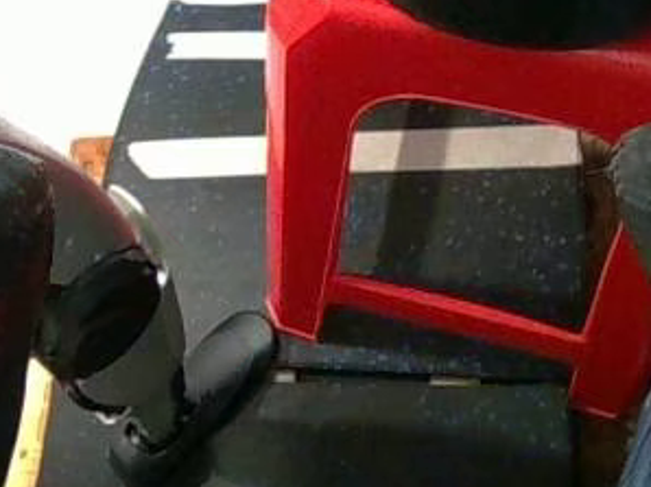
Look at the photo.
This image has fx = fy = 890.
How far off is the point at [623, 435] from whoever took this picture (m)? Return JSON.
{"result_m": 0.769}
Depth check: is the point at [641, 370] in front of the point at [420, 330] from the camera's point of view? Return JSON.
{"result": true}
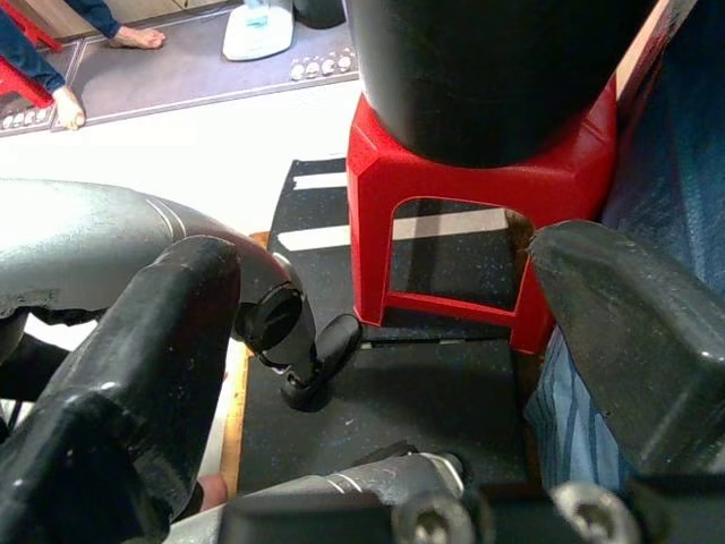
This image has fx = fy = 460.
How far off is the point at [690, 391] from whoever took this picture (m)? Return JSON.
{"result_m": 0.061}
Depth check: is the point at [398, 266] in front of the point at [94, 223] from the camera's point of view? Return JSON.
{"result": false}
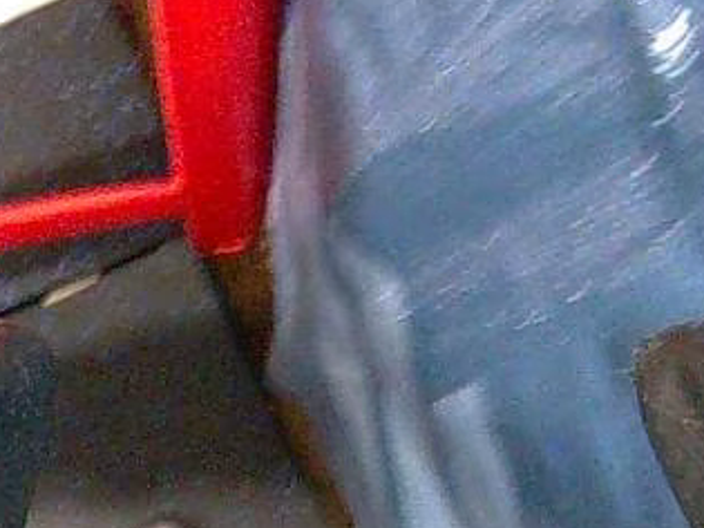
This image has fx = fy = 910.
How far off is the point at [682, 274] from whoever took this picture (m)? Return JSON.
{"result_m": 0.205}
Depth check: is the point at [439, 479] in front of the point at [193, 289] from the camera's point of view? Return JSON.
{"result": true}
